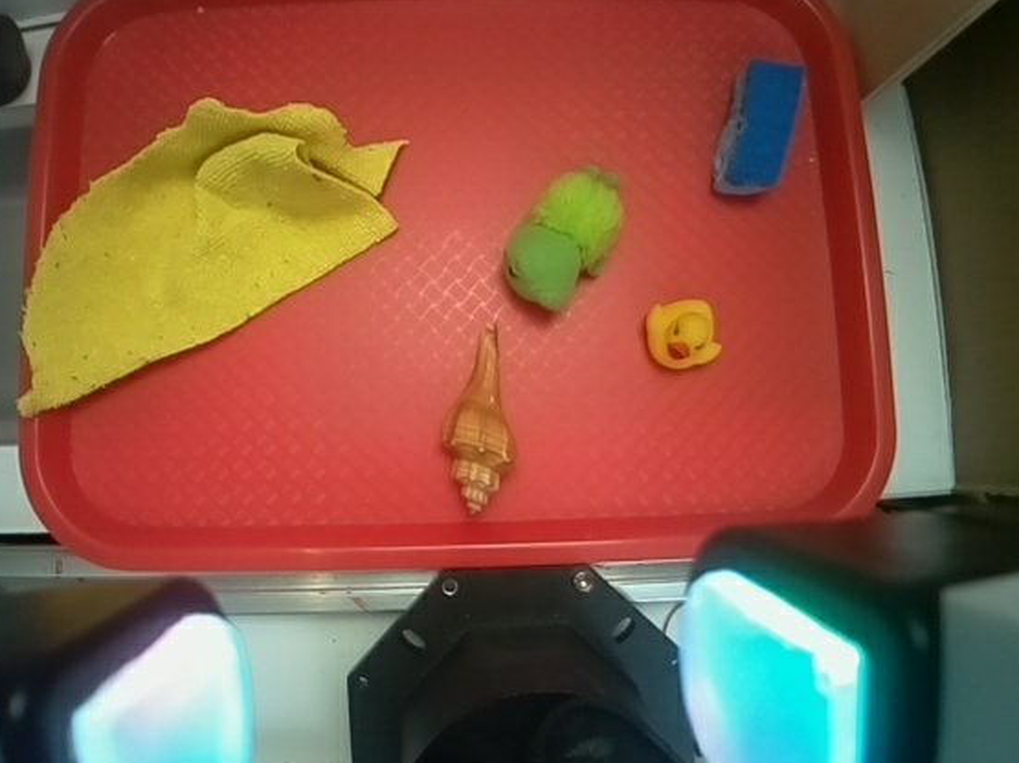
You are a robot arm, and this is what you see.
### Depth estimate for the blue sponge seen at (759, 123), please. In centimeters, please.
27.5cm

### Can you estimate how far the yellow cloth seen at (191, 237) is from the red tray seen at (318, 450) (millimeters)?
118mm

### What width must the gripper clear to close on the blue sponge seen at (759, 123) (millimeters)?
31mm

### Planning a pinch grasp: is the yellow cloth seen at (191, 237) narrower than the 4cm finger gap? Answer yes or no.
no

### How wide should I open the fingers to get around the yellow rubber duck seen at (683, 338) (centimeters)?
3.1cm

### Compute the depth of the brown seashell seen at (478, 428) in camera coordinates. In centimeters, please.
26.0cm

